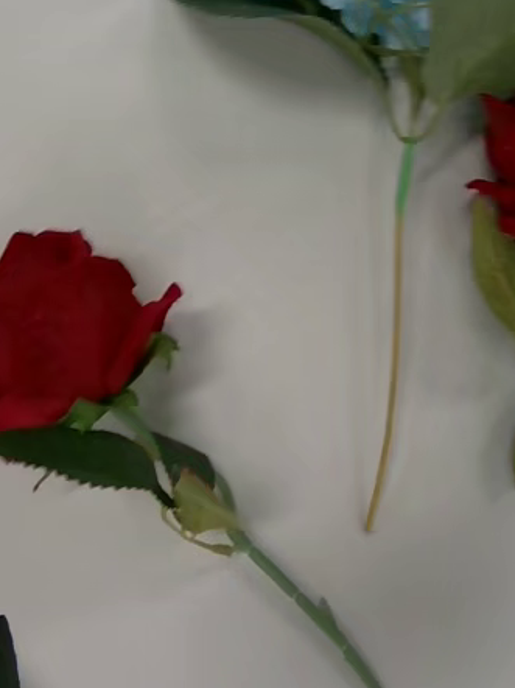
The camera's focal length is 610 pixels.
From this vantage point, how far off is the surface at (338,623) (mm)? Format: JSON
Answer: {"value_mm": 273}
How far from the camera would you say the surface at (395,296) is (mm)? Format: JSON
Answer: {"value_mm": 279}
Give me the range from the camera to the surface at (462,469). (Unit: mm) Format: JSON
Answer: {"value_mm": 282}
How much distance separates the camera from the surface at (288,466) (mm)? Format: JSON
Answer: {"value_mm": 271}
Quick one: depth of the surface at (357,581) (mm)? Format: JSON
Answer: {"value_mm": 274}
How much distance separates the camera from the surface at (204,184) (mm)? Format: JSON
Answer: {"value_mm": 269}
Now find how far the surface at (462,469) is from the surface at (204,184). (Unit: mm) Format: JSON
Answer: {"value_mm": 176}
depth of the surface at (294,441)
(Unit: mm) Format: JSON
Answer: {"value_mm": 272}
